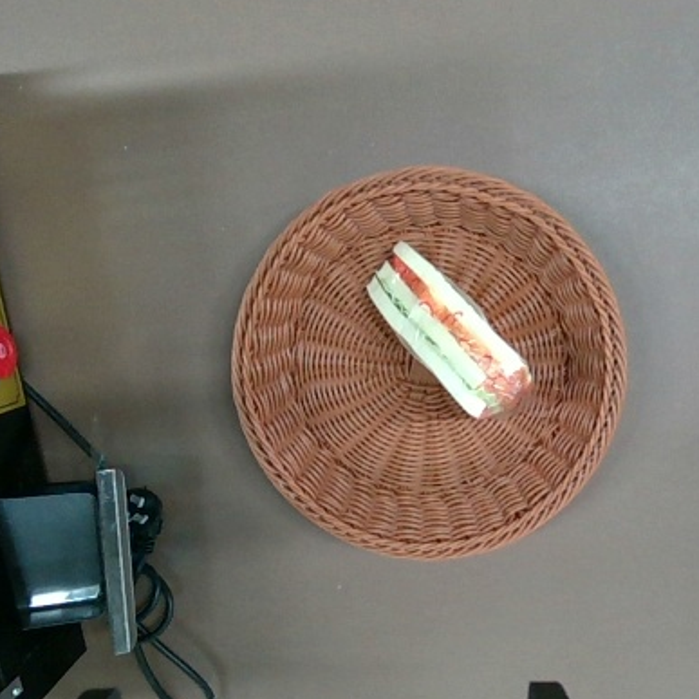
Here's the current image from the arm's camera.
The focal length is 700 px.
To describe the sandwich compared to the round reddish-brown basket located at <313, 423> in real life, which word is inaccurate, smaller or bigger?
Bigger.

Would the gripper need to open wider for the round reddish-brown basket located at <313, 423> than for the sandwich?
Yes.

